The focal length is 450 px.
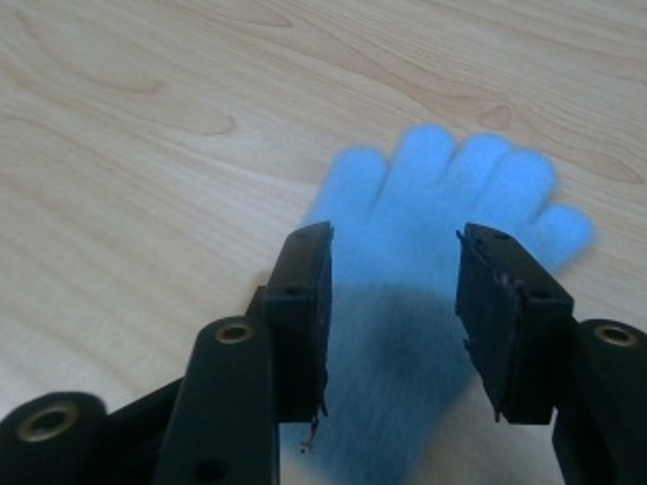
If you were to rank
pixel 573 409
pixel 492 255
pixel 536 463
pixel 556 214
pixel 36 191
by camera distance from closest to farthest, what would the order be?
pixel 573 409
pixel 492 255
pixel 536 463
pixel 556 214
pixel 36 191

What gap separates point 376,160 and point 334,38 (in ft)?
0.253

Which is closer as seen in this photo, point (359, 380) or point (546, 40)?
point (359, 380)

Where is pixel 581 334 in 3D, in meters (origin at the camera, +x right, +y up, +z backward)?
(0.040, -0.014, -0.067)

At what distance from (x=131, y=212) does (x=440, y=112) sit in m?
0.125

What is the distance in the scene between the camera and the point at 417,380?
0.128m

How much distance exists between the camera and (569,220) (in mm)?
145

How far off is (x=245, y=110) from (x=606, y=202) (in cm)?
14.4

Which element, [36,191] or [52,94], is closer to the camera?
[36,191]

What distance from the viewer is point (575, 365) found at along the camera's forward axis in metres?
0.064

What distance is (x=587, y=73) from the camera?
186mm

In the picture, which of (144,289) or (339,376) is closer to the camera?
(339,376)

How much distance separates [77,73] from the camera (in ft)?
0.676

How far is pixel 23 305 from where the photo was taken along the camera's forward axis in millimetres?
155

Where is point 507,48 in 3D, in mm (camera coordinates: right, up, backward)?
(82, 87, -196)

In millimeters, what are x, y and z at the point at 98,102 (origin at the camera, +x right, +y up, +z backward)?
(-95, 59, -197)

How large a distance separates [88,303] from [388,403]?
4.05 inches

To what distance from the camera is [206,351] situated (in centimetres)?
6.8

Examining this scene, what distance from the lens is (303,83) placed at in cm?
19.4

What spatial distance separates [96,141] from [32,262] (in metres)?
0.054

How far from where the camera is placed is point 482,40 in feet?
0.654

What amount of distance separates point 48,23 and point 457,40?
19.4 centimetres

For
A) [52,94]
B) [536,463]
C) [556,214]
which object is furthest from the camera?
[52,94]
